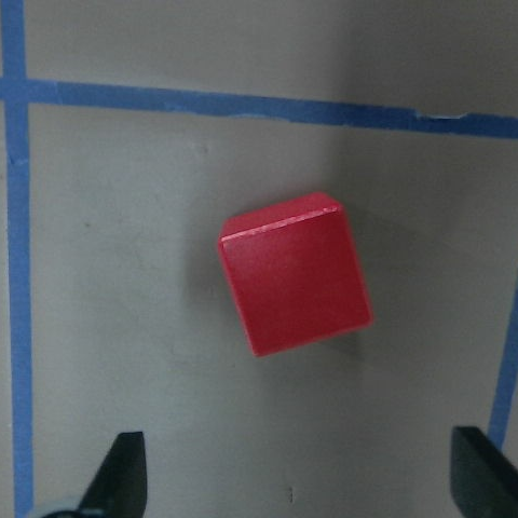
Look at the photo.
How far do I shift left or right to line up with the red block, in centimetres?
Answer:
0.1 centimetres left
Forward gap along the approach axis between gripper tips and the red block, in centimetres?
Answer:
2.1 centimetres
